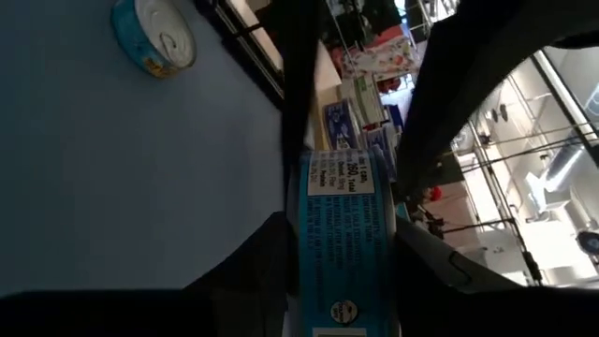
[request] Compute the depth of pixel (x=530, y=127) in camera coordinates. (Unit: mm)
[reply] 3694 mm
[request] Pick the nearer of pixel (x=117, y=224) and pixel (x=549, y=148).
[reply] pixel (x=117, y=224)
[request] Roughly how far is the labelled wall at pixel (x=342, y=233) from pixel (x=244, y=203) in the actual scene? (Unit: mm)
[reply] 354 mm
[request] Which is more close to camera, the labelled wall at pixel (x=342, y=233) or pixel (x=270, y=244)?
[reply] pixel (x=270, y=244)
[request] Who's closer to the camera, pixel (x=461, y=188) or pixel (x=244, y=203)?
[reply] pixel (x=244, y=203)
